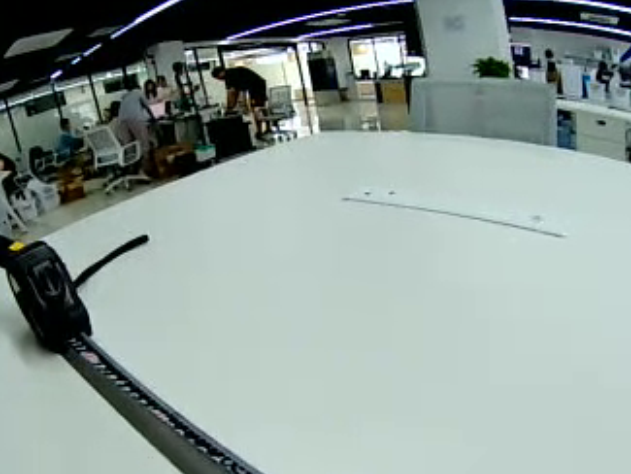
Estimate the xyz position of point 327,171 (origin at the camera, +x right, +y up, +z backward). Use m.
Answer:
(0.024, 0.116, -0.735)

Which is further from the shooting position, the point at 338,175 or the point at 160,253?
the point at 338,175

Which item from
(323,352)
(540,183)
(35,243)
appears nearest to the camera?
(323,352)

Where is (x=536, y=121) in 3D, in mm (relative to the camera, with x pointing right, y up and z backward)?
(592, 316, -939)

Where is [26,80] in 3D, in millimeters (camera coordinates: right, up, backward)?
(-3850, 2461, -4503)

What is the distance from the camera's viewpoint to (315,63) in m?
5.520

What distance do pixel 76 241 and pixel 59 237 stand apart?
0.075 metres

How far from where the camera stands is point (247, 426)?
0.201 metres

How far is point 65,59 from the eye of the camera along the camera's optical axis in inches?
185.93

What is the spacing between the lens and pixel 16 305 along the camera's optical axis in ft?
1.221

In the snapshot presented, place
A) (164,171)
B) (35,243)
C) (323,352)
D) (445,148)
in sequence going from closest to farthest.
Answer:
(323,352)
(35,243)
(445,148)
(164,171)

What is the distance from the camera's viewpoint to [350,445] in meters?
0.185

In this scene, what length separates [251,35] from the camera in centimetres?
546.2

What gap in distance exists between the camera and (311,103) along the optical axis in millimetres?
5665

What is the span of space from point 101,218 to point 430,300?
0.590 metres

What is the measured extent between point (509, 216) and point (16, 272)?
51.4 centimetres

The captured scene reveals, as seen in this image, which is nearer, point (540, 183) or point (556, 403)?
point (556, 403)

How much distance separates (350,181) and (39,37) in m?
5.534

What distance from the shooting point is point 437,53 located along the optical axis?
177.46 inches

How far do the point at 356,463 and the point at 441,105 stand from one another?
3.629ft

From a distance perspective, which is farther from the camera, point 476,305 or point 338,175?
point 338,175

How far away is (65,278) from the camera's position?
28.5 cm

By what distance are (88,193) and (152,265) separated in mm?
4934
